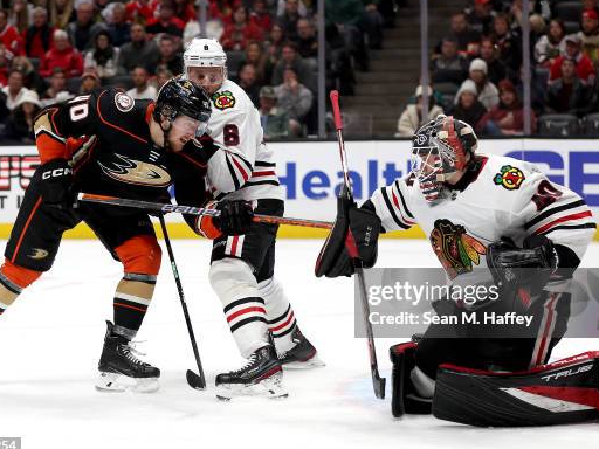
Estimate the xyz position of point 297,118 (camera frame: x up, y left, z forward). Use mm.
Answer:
(758, 13, 18328)

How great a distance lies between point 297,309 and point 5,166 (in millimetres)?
7059

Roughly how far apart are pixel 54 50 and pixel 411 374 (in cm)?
1249

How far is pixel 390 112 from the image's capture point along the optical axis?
18.4m

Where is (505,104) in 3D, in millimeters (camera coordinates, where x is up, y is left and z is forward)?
(833, -1435, 17786)

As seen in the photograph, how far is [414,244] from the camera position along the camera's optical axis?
17253mm

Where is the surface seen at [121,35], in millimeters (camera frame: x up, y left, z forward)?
(1452, 1371, 19651)

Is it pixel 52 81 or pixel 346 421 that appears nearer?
pixel 346 421

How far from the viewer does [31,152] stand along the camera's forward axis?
18524mm

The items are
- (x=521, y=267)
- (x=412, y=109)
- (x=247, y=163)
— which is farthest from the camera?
(x=412, y=109)

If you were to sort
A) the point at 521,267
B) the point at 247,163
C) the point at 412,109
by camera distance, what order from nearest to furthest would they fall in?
the point at 521,267 → the point at 247,163 → the point at 412,109

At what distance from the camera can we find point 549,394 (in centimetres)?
713

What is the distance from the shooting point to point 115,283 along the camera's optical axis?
1370 centimetres

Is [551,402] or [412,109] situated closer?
[551,402]

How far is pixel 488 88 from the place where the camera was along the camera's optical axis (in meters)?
17.9

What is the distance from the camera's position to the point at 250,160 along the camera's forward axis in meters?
8.55

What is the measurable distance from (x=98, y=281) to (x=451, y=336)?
6.64 metres

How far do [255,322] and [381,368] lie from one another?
91cm

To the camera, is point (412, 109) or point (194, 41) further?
point (412, 109)

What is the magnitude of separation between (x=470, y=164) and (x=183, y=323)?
157 inches

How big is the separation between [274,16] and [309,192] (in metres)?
1.41

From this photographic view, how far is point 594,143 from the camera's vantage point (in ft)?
55.7

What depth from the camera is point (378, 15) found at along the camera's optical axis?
61.5ft
